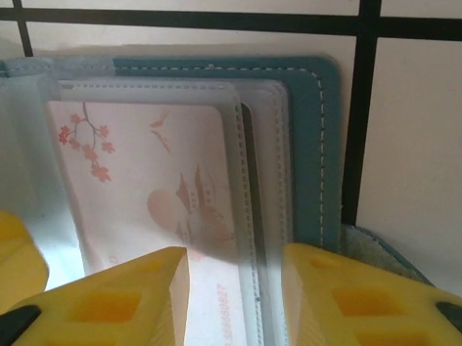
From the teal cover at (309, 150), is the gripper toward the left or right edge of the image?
Left.
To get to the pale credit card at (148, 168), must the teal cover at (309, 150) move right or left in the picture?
Left.
